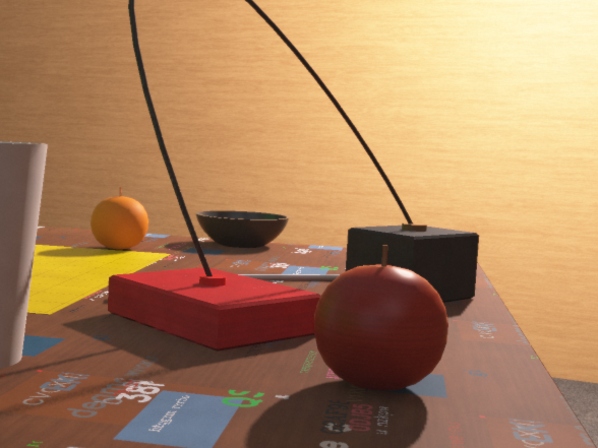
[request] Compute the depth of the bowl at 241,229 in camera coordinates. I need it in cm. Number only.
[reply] 88.2
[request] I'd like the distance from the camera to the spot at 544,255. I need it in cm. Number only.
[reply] 277.0
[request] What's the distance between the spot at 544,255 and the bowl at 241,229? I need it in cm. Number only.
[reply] 208.7
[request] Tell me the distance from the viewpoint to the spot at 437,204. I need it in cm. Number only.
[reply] 286.1
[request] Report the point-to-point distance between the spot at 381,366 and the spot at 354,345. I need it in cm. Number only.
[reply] 1.5
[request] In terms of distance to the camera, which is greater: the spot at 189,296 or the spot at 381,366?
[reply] spot at 189,296
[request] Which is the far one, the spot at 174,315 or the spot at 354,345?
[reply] spot at 174,315
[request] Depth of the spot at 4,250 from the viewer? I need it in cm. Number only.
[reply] 38.3
